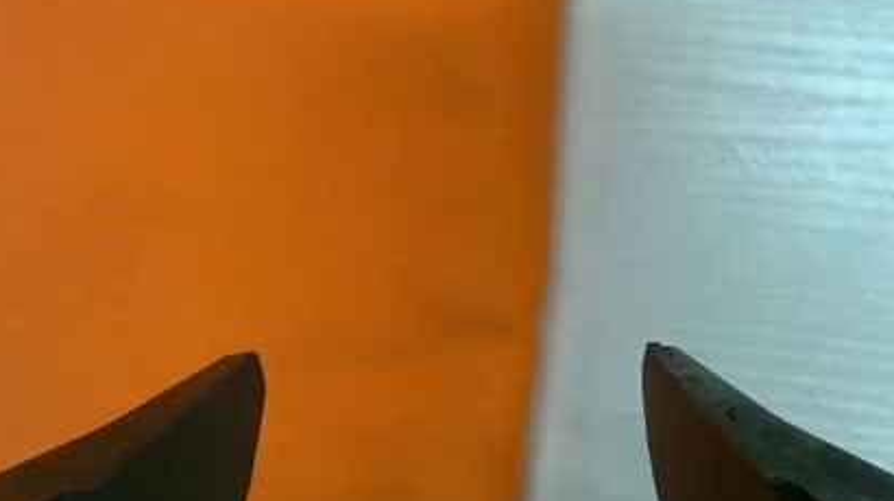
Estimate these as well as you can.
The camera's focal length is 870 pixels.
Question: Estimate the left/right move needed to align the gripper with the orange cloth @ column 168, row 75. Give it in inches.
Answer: 3 in to the left.

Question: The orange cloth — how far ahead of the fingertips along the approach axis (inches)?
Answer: 5 in.

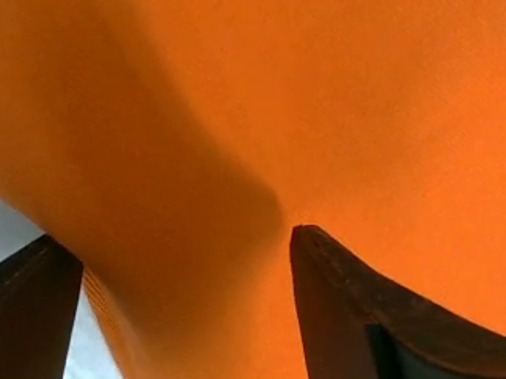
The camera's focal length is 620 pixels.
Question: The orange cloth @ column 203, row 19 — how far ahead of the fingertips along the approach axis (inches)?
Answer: 1 in.

